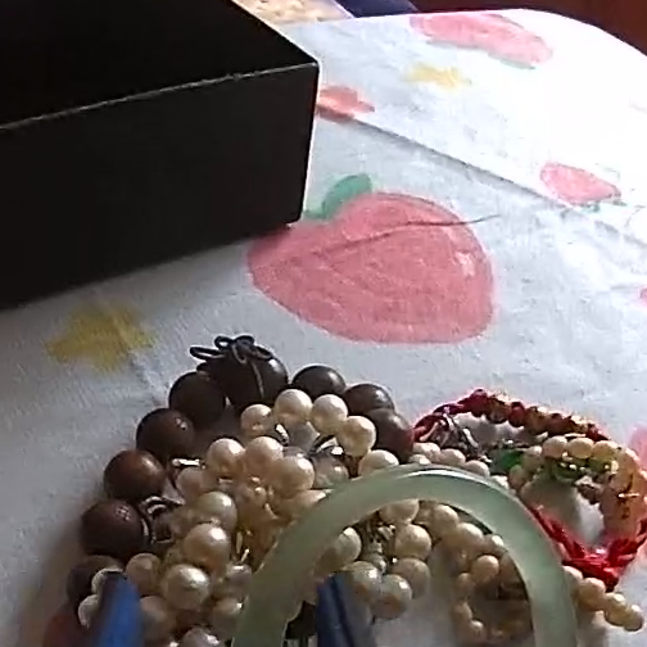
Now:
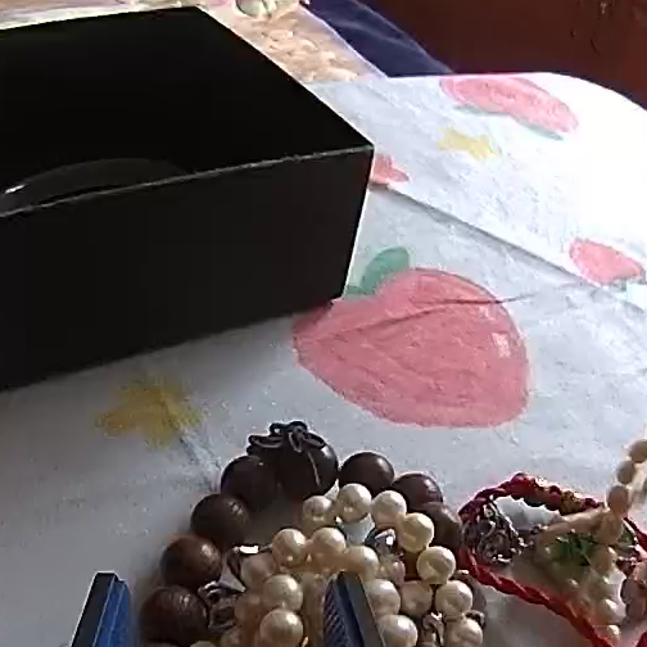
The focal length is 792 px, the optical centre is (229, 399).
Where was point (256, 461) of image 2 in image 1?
[203, 376]
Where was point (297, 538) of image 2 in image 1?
[232, 447]
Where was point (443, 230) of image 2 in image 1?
[407, 156]
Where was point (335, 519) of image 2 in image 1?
[275, 427]
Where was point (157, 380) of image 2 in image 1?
[108, 307]
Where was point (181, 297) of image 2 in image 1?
[130, 223]
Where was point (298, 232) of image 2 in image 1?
[245, 155]
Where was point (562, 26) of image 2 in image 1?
out of view
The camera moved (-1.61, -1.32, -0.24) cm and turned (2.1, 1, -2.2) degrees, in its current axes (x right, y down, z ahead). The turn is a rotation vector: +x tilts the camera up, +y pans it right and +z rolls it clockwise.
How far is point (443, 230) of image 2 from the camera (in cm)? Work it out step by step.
Match in image 1: (407, 156)
Lens distortion: too large to triangulate
Depth ~ 28.5 cm
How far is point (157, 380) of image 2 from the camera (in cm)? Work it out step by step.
Match in image 1: (108, 307)
Lens distortion: small
With the camera's turn undone = (108, 307) rotated by (-2.1, -1, 2.2) degrees = (97, 331)
Disparity in x = 97 - 157 = -60 px
Pixels from centre = 97 - 229 = -132 px
Depth = (focal length * move right - pixels from centre * move ahead) / disparity = (792 * (-1.61) - (-132) * (-0.24)) / (-60) = (-1275.12 - 31.68) / (-60) = -1306.8 / (-60) = 21.8 cm
